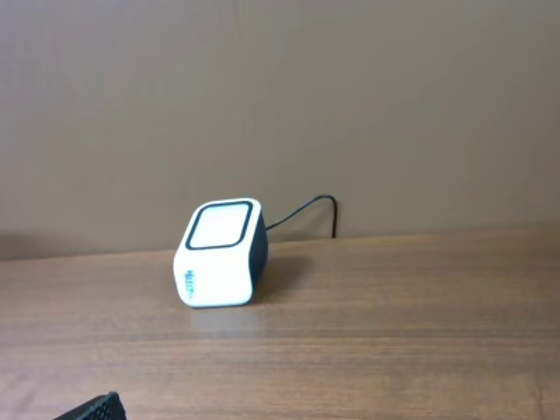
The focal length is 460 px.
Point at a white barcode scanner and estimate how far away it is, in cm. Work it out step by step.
Location: (222, 253)
Opposite edges: (176, 252), (267, 252)
Span in the image = 267 - 176 = 91 px
Actual span ~ 10.4 cm
Depth = focal length * actual span / span in the image = 460 * 10.4 / 91 = 52.6 cm
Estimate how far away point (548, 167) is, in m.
0.567
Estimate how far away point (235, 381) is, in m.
0.398
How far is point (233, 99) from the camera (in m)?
0.585
